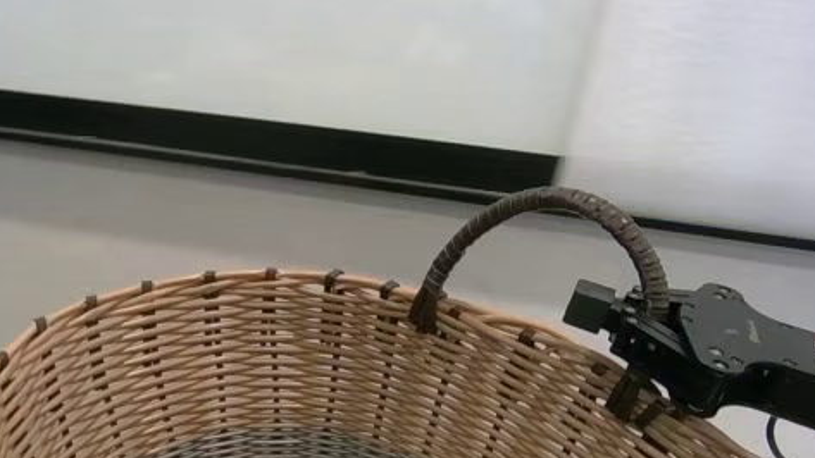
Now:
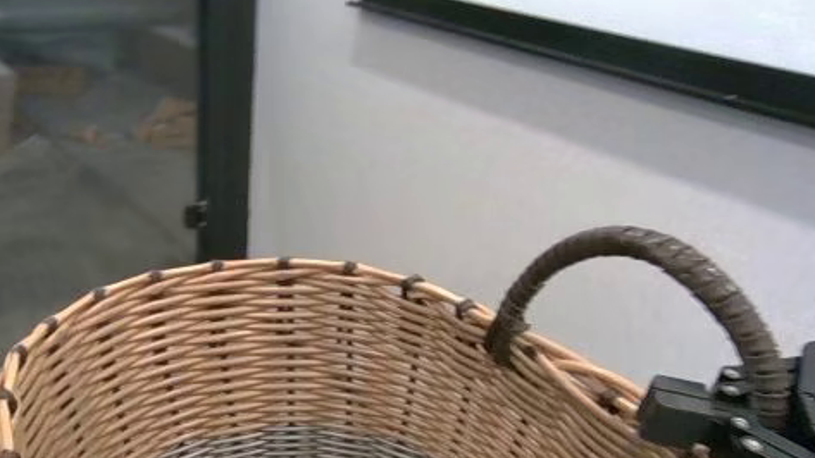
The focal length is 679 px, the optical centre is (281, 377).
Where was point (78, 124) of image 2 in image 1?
out of view
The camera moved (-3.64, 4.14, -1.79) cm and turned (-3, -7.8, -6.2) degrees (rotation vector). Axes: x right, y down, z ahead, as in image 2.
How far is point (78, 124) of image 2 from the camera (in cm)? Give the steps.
Same point in image 1: out of view, so can't triangulate
Depth ≈ 171.0 cm
